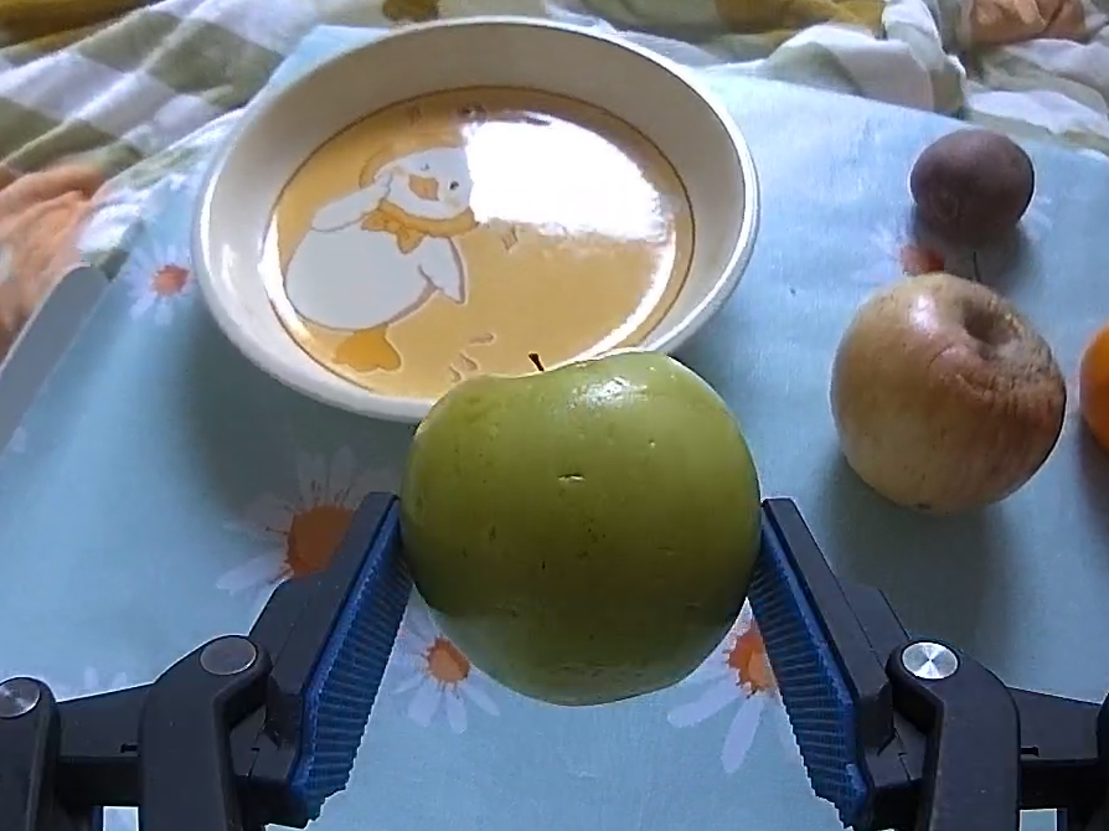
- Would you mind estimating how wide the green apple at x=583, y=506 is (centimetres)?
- I'd estimate 5.0 cm.
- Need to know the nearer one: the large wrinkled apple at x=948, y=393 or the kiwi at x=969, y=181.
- Pretty sure it's the large wrinkled apple.
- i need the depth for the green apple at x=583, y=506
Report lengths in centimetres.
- It's roughly 9.4 cm from the lens.
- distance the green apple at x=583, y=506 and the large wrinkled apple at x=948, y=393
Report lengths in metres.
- Around 0.130 m, point to point.
